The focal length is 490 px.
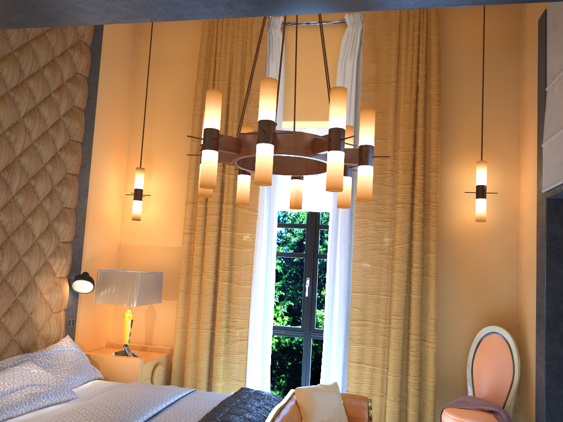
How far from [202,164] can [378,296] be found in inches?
96.2

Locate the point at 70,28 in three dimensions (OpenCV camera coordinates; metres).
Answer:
(-1.76, -1.60, 4.05)

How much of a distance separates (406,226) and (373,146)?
5.69 feet

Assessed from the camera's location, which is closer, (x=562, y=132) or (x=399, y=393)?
(x=562, y=132)

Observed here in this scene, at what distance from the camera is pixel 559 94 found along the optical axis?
339 cm

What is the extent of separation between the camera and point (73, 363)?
12.5 feet

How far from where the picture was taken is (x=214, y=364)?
457 centimetres

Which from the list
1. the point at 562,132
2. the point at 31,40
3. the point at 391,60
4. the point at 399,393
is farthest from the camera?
the point at 391,60

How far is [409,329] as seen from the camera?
430 centimetres

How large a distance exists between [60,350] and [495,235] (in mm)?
3821

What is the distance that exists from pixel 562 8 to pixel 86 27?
3.78 m

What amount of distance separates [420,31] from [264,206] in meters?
2.19

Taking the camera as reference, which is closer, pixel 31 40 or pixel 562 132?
pixel 562 132

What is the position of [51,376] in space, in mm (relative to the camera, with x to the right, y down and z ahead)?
(-1598, 1079, 3394)

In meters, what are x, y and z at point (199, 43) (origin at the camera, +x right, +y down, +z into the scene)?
(-0.87, -1.89, 5.17)

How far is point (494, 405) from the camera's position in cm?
382

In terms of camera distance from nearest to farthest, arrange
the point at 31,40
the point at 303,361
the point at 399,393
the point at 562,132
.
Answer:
the point at 562,132 < the point at 31,40 < the point at 399,393 < the point at 303,361

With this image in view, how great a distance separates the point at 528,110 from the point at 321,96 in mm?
1874

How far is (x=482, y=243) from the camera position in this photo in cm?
441

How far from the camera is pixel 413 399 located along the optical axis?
4184 mm

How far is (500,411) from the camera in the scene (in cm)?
373

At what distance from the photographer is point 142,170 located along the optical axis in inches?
193

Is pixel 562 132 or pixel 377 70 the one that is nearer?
pixel 562 132
